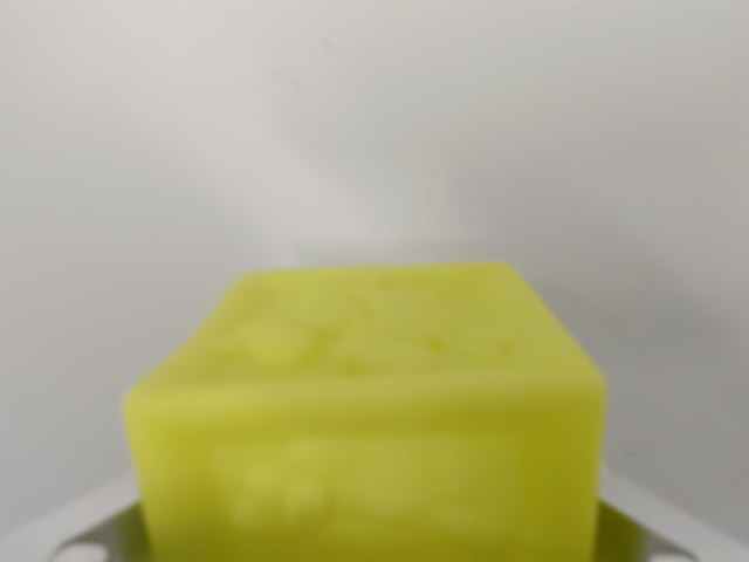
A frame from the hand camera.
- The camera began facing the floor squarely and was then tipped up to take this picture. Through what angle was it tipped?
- 14 degrees.
